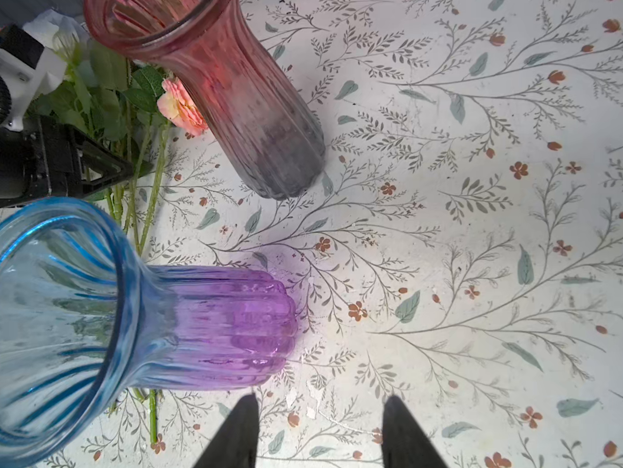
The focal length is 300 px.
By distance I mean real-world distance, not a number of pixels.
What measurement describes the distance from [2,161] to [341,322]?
0.32m

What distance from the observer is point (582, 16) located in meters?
0.32

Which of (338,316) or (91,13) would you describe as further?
(338,316)

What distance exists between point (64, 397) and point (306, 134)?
24.6 cm

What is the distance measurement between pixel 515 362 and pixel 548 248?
10.2cm

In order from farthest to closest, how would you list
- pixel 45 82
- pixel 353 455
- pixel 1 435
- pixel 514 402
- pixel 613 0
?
pixel 613 0 → pixel 45 82 → pixel 353 455 → pixel 514 402 → pixel 1 435

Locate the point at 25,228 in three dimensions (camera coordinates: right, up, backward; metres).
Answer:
(-0.134, 0.002, -0.146)

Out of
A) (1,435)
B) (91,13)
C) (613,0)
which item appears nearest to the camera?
(1,435)

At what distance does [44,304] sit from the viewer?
0.16m

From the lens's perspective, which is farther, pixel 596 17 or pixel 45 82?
pixel 596 17

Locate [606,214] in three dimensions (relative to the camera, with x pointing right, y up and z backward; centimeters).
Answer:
(26.7, 1.6, -26.8)

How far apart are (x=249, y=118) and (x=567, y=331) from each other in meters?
0.31

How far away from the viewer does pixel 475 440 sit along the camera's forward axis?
0.25m

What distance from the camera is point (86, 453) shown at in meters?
0.35

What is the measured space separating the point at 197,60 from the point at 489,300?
0.964 feet

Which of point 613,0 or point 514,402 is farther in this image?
point 613,0

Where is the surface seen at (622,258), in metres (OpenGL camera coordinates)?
(0.271, -0.020, -0.256)

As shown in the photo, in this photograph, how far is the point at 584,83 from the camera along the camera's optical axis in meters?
0.30

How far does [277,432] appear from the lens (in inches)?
11.66

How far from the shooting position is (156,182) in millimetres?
394

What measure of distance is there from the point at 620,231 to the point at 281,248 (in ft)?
1.05

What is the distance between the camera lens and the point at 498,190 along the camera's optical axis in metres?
0.30

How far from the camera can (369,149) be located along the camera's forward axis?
347mm
